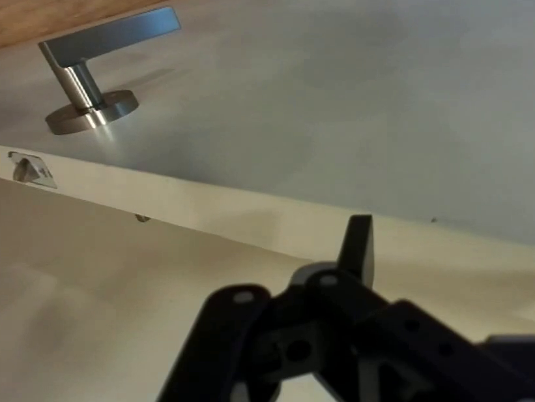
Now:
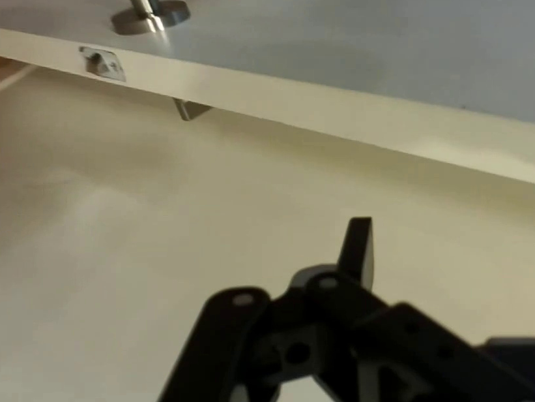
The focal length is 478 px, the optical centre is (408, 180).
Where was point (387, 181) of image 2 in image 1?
hidden
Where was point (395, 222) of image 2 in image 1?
hidden
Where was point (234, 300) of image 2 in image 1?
on the gripper
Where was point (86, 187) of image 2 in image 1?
[27, 278]
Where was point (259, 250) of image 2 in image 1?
hidden
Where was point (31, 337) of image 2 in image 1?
out of view
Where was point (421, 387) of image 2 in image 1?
on the gripper
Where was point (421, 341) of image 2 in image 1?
on the gripper
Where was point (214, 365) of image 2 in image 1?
on the gripper
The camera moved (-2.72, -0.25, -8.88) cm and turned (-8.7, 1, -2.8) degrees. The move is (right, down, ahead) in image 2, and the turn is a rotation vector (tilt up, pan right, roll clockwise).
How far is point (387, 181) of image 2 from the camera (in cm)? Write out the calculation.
In image 1: hidden, so can't triangulate
Depth by eye ≈ 59.7 cm
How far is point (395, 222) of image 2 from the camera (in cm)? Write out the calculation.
In image 1: hidden, so can't triangulate
Depth by eye ≈ 55.0 cm
